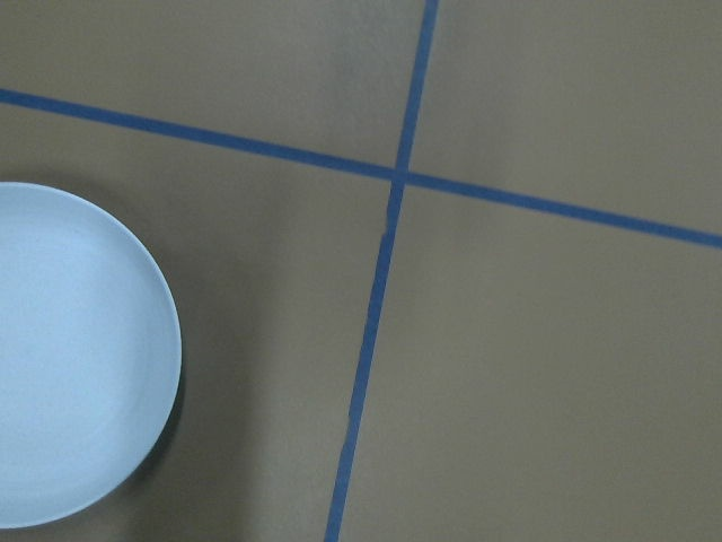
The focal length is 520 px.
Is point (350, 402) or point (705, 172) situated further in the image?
point (705, 172)

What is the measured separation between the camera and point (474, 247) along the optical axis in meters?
0.400

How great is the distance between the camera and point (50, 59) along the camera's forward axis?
1.258 feet

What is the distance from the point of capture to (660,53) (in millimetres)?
415

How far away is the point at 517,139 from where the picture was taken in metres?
0.405

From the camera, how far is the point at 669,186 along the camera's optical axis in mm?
413

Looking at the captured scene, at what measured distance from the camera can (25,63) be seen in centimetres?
38.2

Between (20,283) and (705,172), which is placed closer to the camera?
(20,283)

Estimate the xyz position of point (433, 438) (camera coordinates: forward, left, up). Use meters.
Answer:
(0.393, -0.054, -0.128)

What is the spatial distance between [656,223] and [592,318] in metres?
0.092

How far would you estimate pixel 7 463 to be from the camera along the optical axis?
1.203 ft

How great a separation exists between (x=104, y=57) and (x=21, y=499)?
0.322 m

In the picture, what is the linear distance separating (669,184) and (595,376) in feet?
0.535

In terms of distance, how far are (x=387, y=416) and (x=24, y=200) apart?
0.298m

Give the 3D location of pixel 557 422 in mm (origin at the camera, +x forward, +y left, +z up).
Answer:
(400, -150, -118)

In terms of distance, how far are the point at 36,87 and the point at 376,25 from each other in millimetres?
256

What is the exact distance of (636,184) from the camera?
16.17 inches

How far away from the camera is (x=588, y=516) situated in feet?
1.309

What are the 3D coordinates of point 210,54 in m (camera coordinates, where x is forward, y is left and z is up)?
(0.391, 0.114, 0.161)

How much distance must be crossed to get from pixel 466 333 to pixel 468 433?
0.075m
